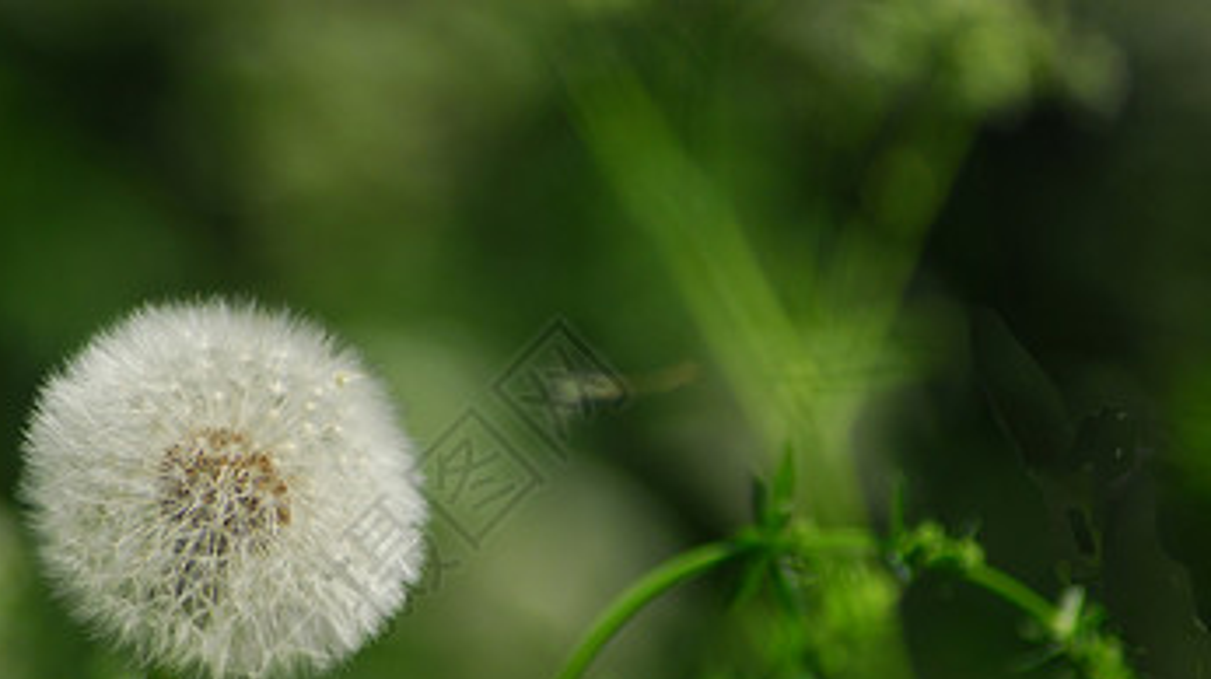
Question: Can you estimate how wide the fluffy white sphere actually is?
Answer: 4.6 cm

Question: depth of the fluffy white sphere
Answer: 27.7 cm

